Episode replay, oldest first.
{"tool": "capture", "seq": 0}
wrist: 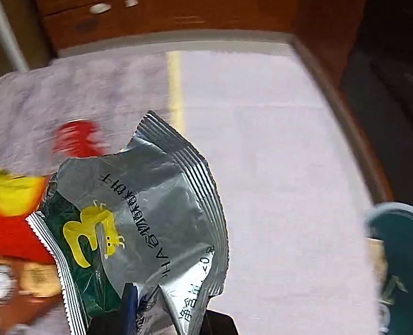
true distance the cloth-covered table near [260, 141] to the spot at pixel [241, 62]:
179 mm
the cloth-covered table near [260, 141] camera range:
354 mm
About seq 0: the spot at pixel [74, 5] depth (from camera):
1139 mm
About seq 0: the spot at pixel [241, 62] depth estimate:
462 mm
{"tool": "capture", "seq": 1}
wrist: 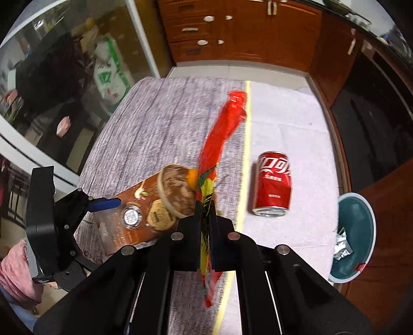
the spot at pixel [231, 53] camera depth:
1075 mm
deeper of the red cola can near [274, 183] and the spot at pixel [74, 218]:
The red cola can near [274, 183]
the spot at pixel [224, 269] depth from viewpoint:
65 mm
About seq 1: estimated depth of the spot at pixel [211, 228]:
89 mm
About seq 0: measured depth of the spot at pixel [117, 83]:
419 mm
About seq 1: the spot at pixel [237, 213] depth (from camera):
252 mm
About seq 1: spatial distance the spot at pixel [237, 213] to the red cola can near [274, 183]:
80 mm
